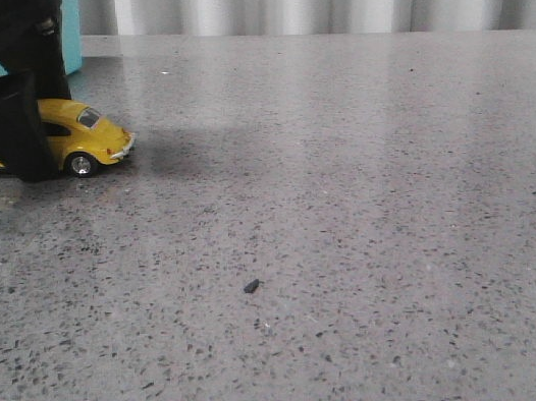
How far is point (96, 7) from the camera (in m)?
0.797
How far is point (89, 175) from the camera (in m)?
0.304
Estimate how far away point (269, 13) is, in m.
0.789
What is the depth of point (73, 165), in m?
0.303
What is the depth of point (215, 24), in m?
0.719
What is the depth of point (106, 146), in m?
0.310
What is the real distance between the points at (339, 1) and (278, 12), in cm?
10.7
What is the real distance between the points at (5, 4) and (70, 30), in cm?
28.6
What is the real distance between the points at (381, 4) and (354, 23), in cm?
5.8
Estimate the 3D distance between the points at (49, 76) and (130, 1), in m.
0.424
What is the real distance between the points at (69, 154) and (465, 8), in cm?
61.6
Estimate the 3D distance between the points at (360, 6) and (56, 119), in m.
0.544
